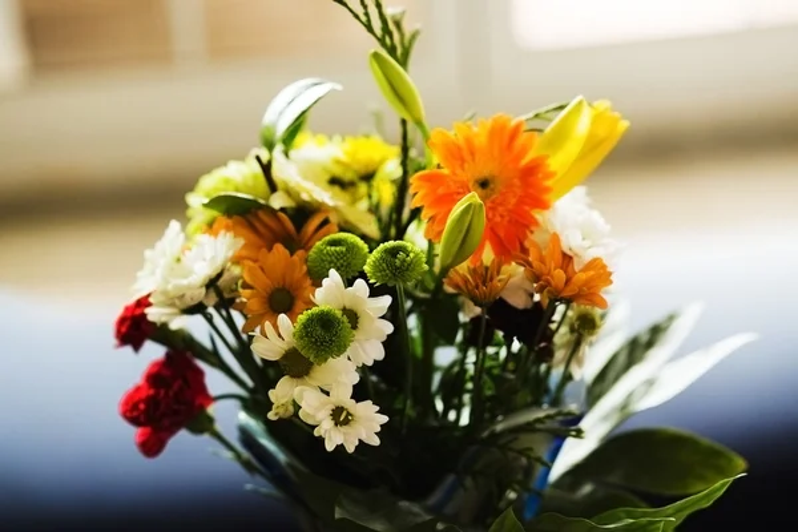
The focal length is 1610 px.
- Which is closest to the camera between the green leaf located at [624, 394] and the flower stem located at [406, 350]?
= flower stem
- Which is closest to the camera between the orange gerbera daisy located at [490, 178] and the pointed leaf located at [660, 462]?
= orange gerbera daisy
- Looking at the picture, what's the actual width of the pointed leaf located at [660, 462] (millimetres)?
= 37
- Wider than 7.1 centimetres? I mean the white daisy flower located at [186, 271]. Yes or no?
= No
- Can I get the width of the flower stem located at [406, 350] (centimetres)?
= 0.3
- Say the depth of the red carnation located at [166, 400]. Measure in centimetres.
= 84.6
